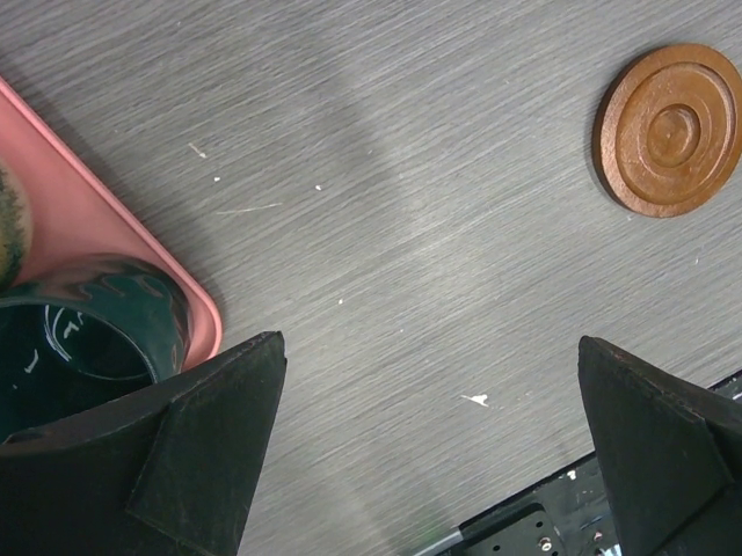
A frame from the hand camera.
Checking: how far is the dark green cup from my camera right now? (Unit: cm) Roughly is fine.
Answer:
about 28 centimetres
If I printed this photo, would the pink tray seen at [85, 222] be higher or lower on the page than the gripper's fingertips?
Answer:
higher
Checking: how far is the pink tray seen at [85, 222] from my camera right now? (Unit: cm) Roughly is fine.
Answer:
about 27 centimetres
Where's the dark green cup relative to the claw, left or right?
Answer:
left
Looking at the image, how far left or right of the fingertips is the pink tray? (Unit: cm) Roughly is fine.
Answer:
left: 19 centimetres
